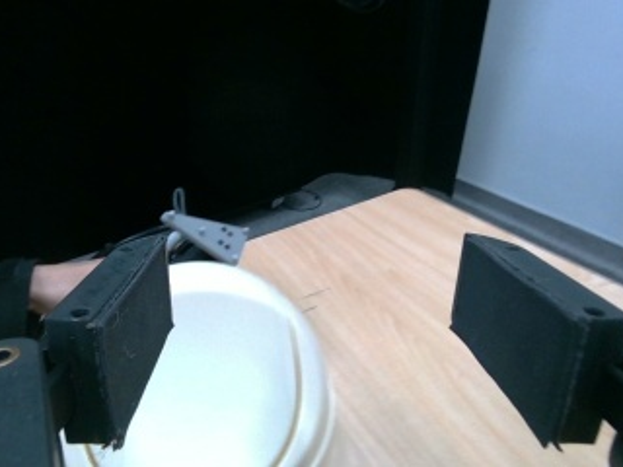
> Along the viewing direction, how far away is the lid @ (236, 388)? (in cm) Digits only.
19.3
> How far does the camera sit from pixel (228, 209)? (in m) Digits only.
1.569
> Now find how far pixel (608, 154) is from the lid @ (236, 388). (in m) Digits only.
1.585
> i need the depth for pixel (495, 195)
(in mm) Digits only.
1777
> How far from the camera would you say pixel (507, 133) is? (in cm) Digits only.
166.3
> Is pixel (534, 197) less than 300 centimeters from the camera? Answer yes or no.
Yes
